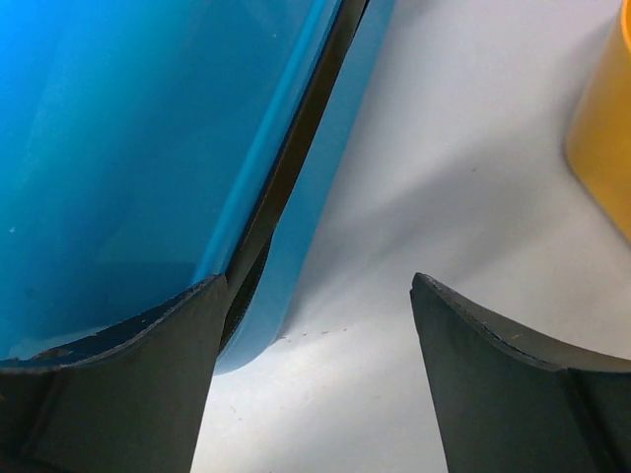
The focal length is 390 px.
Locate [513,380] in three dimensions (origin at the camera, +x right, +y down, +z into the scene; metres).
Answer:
(0.037, 0.027, 0.071)

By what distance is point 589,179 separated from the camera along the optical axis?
0.24m

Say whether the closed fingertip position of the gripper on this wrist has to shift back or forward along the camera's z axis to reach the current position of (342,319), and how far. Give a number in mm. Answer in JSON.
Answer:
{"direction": "forward", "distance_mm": 129}

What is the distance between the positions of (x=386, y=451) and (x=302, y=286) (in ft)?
0.41

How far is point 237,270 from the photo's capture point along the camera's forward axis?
0.15 meters

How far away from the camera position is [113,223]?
0.12 m

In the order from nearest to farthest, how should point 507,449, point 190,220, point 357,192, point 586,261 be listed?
point 507,449 → point 190,220 → point 586,261 → point 357,192

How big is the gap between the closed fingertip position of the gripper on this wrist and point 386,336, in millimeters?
138

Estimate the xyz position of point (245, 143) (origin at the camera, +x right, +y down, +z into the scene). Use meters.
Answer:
(-0.026, -0.034, 0.145)

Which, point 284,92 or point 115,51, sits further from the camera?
point 284,92

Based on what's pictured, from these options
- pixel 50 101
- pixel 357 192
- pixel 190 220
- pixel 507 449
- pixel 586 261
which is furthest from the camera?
pixel 357 192

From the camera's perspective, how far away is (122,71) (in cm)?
11.5

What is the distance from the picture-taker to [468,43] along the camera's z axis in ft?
1.04

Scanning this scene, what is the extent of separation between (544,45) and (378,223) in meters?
0.20

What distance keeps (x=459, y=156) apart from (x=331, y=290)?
5.54 inches

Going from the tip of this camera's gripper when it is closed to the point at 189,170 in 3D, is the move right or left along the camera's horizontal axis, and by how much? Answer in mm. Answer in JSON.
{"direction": "left", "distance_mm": 41}

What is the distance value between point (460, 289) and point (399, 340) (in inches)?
2.16

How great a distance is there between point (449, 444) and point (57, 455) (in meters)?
0.10

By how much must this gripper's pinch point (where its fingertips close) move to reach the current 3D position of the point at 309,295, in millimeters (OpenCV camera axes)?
(-3, 29, 141)

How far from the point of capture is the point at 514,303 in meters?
0.25

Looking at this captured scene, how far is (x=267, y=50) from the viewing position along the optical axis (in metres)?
0.15

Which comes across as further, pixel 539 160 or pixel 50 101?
pixel 539 160

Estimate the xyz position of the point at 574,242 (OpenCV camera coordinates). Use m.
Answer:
(0.174, 0.006, 0.254)

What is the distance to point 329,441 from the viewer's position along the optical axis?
25.7 centimetres

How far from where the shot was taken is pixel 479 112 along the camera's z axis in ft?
0.98

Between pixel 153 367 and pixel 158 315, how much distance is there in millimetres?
17

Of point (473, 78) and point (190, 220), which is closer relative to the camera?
point (190, 220)
